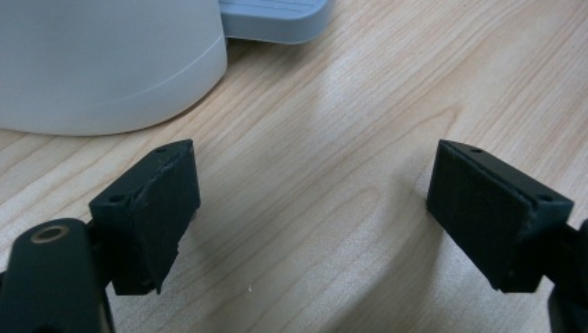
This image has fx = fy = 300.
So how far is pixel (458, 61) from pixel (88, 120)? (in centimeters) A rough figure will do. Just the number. 15
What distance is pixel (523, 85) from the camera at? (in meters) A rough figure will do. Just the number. 0.12
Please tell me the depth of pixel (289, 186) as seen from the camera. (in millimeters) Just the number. 105
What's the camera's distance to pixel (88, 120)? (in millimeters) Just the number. 100
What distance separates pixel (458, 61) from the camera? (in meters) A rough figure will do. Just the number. 0.13
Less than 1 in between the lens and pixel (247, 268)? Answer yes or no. No
